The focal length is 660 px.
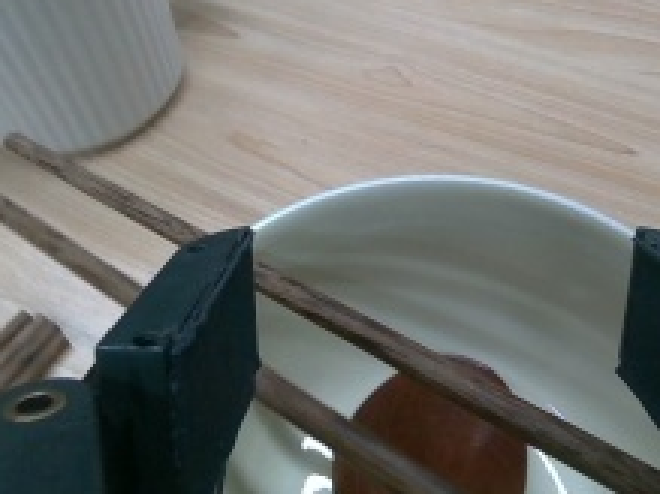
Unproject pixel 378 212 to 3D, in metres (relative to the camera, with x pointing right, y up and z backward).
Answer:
(0.011, 0.008, -0.147)

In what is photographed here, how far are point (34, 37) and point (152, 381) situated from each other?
183 mm

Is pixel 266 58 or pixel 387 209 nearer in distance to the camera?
pixel 387 209

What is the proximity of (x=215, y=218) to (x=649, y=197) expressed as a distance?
153 mm

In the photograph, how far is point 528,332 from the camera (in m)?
0.161

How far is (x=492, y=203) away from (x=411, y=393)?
4.9 cm

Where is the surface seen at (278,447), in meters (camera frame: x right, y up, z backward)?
(-0.013, -0.051, -0.171)

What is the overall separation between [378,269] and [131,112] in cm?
14.0

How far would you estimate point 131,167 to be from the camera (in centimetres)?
25.4

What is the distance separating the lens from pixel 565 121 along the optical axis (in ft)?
0.806

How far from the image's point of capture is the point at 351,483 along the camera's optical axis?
0.116 metres

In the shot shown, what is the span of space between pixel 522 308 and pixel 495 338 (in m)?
0.013

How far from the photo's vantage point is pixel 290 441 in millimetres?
172

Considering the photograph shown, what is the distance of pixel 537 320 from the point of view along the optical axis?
15.8cm

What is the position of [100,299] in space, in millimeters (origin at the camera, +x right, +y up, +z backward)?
(-74, -17, -219)

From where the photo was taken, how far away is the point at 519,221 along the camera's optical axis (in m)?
0.143

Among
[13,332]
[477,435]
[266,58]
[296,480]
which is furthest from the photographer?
[266,58]

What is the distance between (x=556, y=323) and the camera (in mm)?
155

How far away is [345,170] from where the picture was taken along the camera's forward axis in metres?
0.242

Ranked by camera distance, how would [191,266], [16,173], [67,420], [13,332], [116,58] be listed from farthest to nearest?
[16,173], [116,58], [13,332], [191,266], [67,420]

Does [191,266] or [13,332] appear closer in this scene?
[191,266]

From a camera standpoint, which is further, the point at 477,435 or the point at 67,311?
the point at 67,311

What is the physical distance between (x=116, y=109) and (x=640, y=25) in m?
0.222
